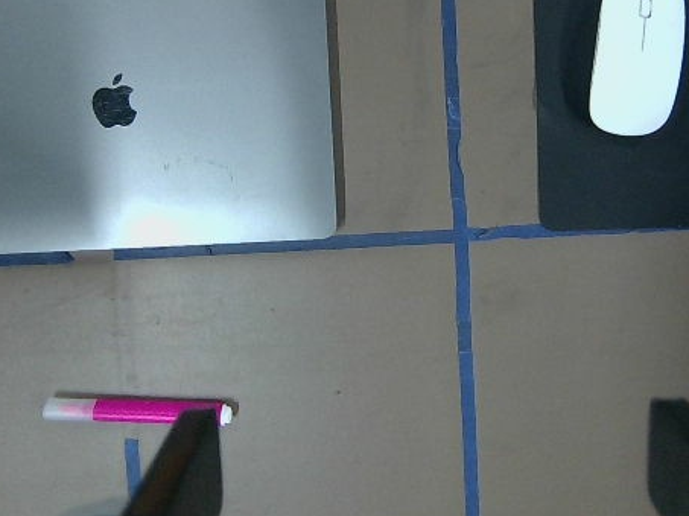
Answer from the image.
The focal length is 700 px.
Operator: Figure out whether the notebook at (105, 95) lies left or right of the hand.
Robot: left
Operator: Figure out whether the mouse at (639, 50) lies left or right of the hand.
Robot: right
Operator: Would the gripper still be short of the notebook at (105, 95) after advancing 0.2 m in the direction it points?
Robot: yep
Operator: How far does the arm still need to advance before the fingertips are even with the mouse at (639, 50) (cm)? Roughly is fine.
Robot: 32 cm
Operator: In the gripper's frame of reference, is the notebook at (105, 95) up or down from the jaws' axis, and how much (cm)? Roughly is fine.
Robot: up: 8 cm
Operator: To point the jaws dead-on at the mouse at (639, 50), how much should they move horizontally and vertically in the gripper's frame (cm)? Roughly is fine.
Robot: right: 16 cm, then up: 10 cm
